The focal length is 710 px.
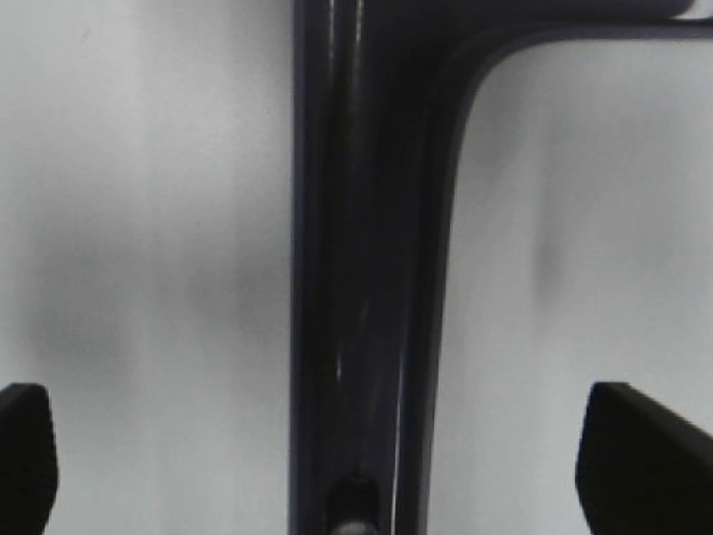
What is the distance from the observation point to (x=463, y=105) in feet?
0.495

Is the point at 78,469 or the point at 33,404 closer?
the point at 33,404

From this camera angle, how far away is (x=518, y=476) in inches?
7.43

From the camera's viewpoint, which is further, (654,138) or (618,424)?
(654,138)

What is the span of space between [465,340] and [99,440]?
0.094m

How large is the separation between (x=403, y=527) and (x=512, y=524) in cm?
3.2

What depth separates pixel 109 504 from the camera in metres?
0.183

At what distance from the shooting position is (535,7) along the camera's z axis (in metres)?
0.148

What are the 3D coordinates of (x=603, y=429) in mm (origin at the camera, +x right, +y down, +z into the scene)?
(39, 26, 116)

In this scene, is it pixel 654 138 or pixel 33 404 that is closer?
pixel 33 404

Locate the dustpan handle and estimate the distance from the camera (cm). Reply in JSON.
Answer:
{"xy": [357, 295], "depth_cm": 15.8}

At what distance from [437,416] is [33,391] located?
10.2 cm

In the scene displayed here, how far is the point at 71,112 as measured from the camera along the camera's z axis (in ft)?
0.498

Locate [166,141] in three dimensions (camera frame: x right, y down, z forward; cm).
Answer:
(-4.2, -2.8, 15.5)

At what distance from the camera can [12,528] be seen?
103 millimetres

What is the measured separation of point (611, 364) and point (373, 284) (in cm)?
6.6

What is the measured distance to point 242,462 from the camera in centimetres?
18.2

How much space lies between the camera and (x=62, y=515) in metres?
0.183
